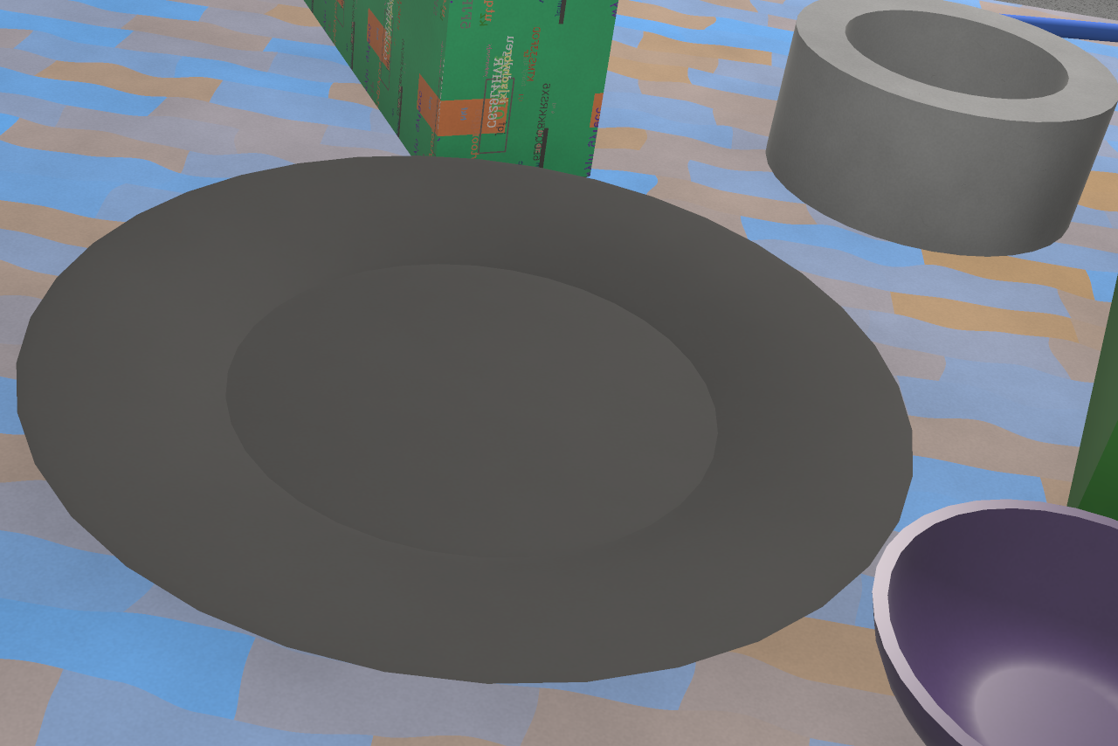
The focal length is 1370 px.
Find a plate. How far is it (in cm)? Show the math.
Location: (464, 419)
Edge pixels: (17, 367), (912, 471)
Span in pixels = √((912 - 17)² + (471 - 367)²) = 901 px
Actual span ≈ 20.6 cm
Distance from the camera = focal length · actual span / span in pixels = 1370 · 20.6 / 901 = 31.3 cm
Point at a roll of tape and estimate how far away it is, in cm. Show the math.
Location: (936, 139)
Edge pixels: (781, 88), (1092, 163)
Span in pixels = √((1092 - 781)² + (163 - 88)²) = 320 px
Actual span ≈ 10.4 cm
Distance from the camera = focal length · actual span / span in pixels = 1370 · 10.4 / 320 = 44.5 cm
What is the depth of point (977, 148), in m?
0.425
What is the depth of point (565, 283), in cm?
39.0
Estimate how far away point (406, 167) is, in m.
0.413
